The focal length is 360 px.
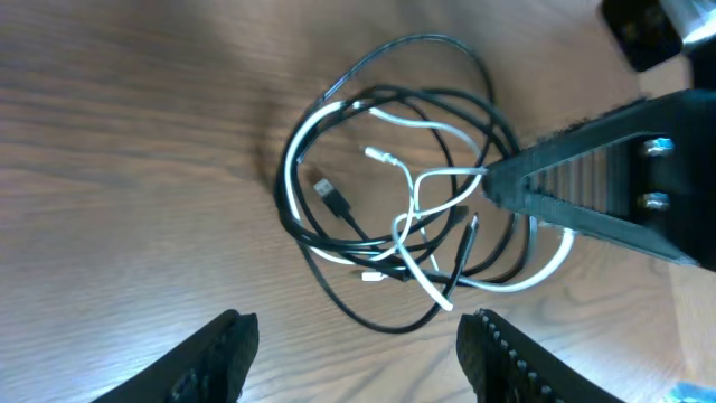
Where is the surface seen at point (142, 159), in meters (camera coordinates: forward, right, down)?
(0.248, -0.150, -0.029)

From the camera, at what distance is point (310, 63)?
1.074 ft

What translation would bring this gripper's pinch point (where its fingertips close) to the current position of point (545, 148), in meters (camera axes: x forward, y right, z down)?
(0.056, 0.078, -0.056)

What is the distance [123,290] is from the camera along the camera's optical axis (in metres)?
0.235

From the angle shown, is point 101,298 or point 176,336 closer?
point 101,298

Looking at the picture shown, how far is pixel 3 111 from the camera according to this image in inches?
8.31

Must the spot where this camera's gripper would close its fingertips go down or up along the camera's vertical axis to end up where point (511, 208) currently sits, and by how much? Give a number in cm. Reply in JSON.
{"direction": "up", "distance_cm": 3.1}

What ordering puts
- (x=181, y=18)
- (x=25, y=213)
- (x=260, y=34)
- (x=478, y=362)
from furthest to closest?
(x=260, y=34), (x=181, y=18), (x=25, y=213), (x=478, y=362)

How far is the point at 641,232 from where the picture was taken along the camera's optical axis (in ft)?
0.453

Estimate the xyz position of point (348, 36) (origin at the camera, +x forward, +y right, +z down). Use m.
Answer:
(0.353, -0.012, -0.161)

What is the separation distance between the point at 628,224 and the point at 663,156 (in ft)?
0.092

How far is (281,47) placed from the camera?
0.313m

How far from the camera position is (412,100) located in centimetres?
39.2

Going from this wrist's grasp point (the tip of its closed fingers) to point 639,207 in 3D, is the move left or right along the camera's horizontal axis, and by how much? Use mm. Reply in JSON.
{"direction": "right", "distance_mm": 108}

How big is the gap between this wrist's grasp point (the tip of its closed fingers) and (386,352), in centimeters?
27.1

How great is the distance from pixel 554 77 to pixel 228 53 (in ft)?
1.633

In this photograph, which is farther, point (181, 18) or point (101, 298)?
point (181, 18)

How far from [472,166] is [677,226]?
303 mm

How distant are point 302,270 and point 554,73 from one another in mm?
508

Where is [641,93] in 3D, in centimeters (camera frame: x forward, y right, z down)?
(75.6, 59.0, -22.8)

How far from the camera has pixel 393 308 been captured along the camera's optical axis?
13.84 inches

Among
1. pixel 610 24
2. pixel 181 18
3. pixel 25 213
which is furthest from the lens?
pixel 181 18

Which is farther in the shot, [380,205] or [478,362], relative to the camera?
[380,205]

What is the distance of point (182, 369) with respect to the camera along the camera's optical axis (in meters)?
0.066

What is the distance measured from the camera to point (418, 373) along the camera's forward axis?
36.1 cm

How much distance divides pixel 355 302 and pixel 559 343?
0.347 meters

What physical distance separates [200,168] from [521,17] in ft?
1.653
